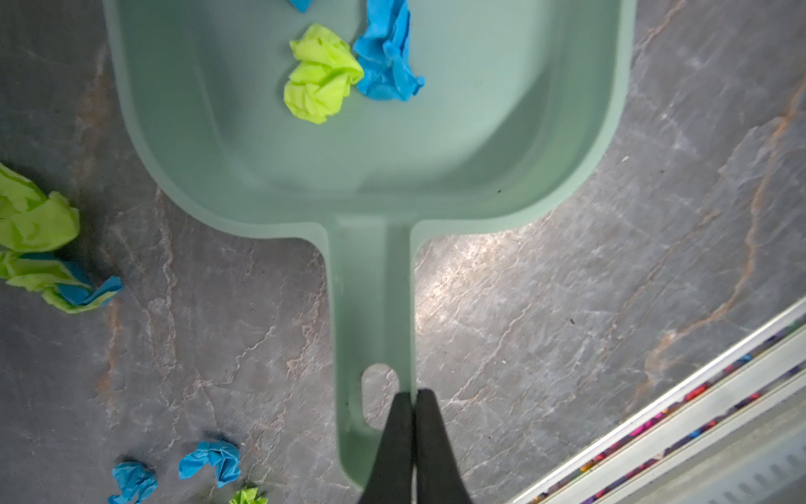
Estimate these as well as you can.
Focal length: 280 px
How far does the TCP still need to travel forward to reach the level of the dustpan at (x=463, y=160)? 5.1 centimetres
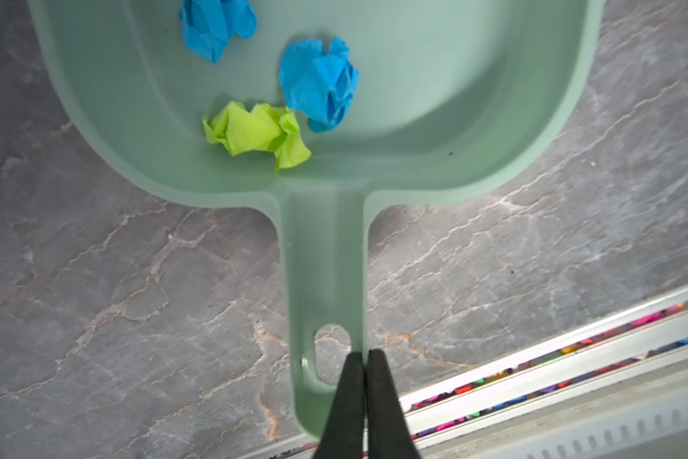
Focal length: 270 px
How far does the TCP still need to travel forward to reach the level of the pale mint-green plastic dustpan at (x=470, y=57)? 4.6 centimetres
